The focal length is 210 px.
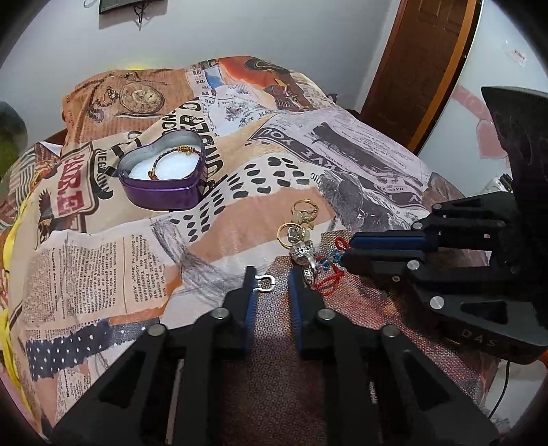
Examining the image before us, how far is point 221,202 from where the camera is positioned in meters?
0.16

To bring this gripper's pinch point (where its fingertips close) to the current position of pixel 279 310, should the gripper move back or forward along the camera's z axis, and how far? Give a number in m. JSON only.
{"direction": "back", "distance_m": 0.030}

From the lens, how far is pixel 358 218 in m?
0.15

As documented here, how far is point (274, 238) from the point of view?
133 mm

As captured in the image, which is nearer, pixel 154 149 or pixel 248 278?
pixel 248 278

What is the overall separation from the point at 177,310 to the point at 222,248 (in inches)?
1.86

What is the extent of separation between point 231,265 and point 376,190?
145 millimetres

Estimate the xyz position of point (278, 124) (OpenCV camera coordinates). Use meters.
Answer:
(0.005, -0.120, 0.242)

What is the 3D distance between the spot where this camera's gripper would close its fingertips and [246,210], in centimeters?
4.9

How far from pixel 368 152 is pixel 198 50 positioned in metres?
1.29

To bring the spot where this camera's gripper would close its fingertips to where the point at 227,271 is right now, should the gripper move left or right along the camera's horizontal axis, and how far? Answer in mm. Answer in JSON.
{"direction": "left", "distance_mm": 26}

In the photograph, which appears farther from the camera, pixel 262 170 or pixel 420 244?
pixel 262 170

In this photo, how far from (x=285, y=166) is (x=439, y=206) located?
13.2 centimetres

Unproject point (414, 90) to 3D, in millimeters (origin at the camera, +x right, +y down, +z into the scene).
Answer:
(1200, -1115, 1246)

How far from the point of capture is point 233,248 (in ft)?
0.41

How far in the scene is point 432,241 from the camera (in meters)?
0.10

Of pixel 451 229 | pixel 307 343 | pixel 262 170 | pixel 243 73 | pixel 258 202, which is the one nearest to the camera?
pixel 307 343

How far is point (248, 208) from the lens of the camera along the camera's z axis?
148 millimetres

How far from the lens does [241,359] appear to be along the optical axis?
6.6cm

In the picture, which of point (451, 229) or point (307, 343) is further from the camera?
point (451, 229)

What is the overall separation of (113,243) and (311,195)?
18.0 cm

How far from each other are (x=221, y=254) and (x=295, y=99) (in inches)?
19.57

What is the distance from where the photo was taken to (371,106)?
1.74 meters

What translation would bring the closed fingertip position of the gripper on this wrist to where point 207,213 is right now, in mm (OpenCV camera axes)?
(-54, -40, 33)

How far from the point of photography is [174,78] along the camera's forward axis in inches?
20.03

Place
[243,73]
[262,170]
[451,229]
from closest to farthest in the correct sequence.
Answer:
[451,229], [262,170], [243,73]

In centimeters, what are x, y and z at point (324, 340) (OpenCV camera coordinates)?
(1.8, 4.4, 6.7)
